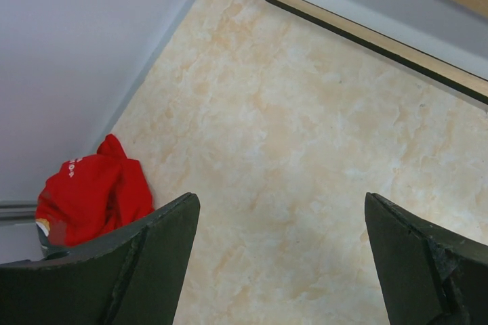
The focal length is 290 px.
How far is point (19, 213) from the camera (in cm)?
51.7
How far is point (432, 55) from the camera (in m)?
0.36
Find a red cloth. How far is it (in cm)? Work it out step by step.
Position in the image: (95, 196)
Endpoints: (43, 228), (140, 166)
Span in pixels = sqrt((140 - 43)^2 + (228 - 166)^2) = 115 px
Physical span ≈ 17.5 cm
Distance from the camera = focal length * physical span / span in pixels = 290 * 17.5 / 115 = 44.1 cm
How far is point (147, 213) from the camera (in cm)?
45.2
